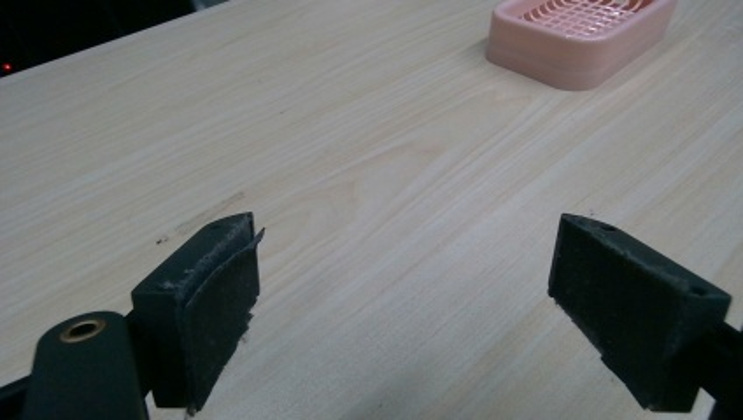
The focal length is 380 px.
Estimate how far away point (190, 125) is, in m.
0.269
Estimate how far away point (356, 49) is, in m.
0.316
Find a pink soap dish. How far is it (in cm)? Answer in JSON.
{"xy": [566, 41], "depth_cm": 23.5}
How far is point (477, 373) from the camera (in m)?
0.143
